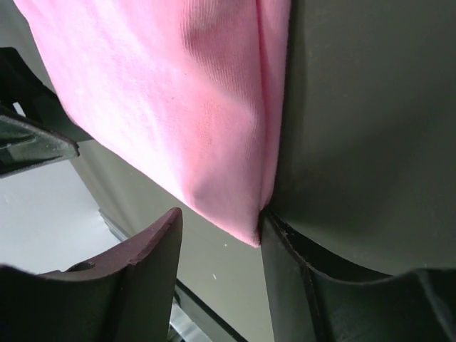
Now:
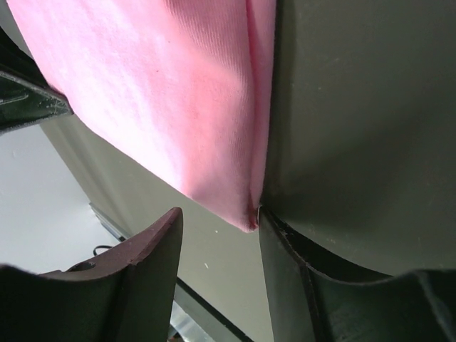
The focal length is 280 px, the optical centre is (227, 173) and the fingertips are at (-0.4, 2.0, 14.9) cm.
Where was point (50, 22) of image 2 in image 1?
[70, 47]
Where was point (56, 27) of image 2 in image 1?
[76, 53]
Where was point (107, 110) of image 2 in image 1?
[123, 131]
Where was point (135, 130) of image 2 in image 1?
[150, 149]
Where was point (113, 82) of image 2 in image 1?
[129, 106]
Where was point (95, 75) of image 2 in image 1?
[112, 98]
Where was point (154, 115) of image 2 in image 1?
[168, 139]
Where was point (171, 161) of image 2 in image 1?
[183, 180]
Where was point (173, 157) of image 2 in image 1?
[185, 177]
